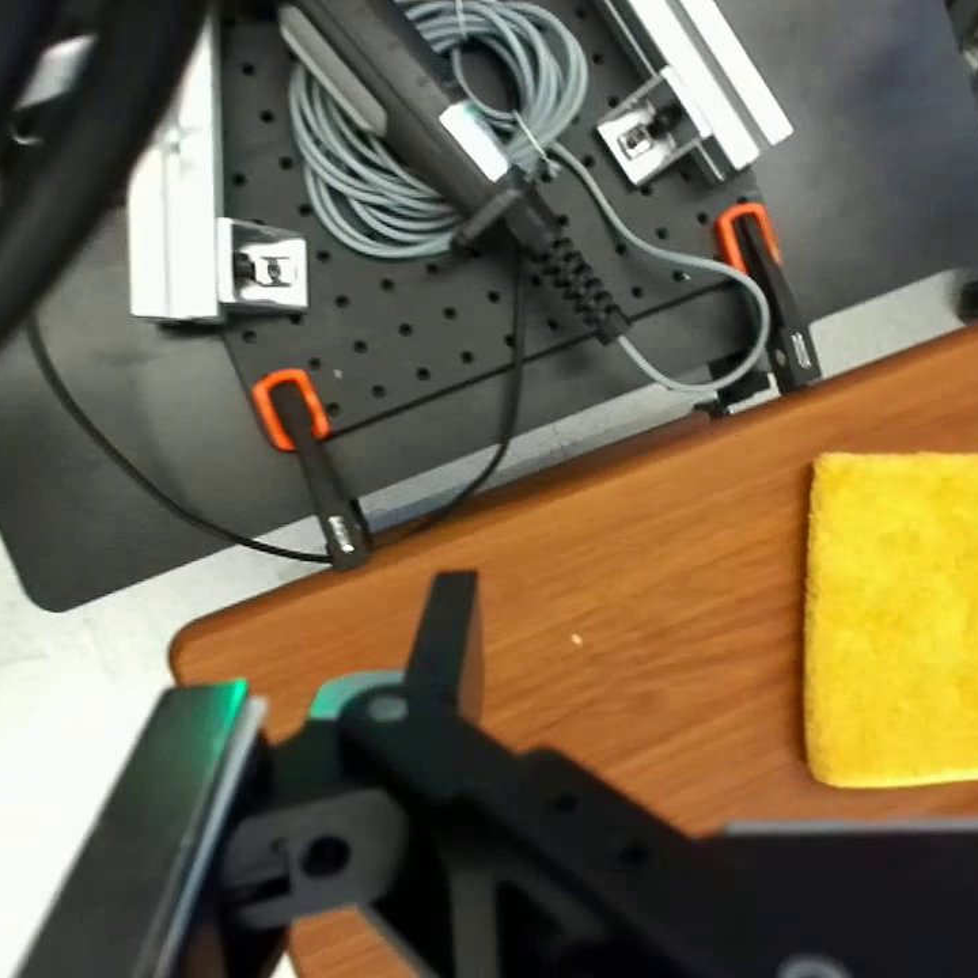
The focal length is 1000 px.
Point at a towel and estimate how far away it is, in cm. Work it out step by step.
Position in the image: (936, 524)
Edge pixels: (967, 455), (967, 779)
Size in pixels = 779 - 455 = 324 px
Physical size: about 17.5 cm
Distance = focal length * physical size / size in pixels = 1000 * 17.5 / 324 = 54.0 cm
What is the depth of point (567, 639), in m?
0.516
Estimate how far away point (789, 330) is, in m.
0.539
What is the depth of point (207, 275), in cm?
48.3
